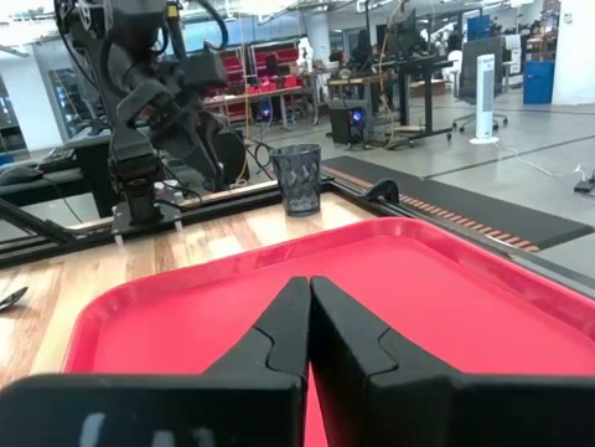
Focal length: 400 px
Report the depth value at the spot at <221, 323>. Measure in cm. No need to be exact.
42 cm
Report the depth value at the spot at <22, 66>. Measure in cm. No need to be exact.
433 cm
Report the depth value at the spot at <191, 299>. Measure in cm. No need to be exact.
48 cm
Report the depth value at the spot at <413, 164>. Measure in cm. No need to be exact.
411 cm
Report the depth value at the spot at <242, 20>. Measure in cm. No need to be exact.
484 cm
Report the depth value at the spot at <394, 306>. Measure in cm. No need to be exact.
42 cm
